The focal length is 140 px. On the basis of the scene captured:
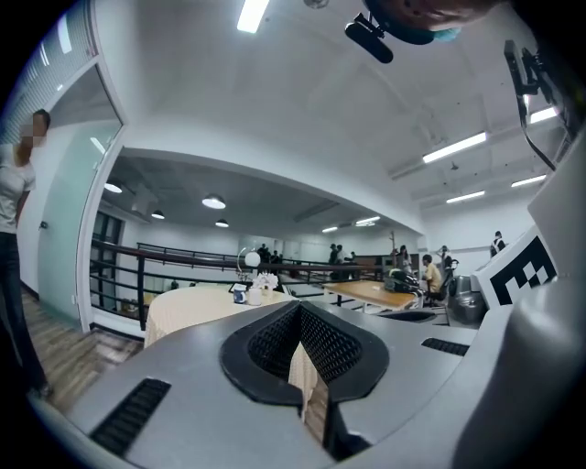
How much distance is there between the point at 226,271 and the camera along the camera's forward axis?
226.01 inches

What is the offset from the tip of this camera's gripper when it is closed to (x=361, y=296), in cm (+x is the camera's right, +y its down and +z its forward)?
(62.6, 55.2, 107.3)

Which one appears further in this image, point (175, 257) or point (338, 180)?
point (338, 180)

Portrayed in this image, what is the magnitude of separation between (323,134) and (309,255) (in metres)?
5.169

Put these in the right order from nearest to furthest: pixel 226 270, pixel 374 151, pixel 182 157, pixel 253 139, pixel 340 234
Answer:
1. pixel 182 157
2. pixel 253 139
3. pixel 374 151
4. pixel 226 270
5. pixel 340 234

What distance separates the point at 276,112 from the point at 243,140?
91.5 cm

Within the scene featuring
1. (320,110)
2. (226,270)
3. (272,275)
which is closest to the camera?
(272,275)

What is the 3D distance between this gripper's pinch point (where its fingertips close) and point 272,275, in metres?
0.972

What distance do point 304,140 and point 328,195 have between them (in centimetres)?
102.8

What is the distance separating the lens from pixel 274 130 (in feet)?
6.064

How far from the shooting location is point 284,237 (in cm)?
635.5

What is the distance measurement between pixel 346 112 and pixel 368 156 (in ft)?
4.353

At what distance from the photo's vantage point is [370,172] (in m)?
2.876

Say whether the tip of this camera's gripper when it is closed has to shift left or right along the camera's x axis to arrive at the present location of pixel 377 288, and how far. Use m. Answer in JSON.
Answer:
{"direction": "right", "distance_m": 0.984}

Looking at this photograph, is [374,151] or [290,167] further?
[374,151]

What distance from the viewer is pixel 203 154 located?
4.387 ft

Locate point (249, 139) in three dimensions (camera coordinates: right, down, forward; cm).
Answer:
(-62.2, -128.7, 164.8)

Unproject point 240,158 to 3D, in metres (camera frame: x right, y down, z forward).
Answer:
(-0.677, -0.925, 1.542)

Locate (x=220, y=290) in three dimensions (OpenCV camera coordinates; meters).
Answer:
(-0.604, 0.470, 0.998)

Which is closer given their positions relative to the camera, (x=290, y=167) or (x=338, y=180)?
(x=290, y=167)

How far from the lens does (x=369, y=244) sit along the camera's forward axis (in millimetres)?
5725

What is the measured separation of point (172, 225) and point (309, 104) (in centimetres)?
641.8

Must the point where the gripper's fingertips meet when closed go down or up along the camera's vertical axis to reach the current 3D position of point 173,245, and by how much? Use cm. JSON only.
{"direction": "down", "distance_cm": 44.8}

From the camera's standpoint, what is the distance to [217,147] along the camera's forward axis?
1430 millimetres

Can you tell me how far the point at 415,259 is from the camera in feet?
14.822

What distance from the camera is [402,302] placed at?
895 mm

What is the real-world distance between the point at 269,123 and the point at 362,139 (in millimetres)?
2036
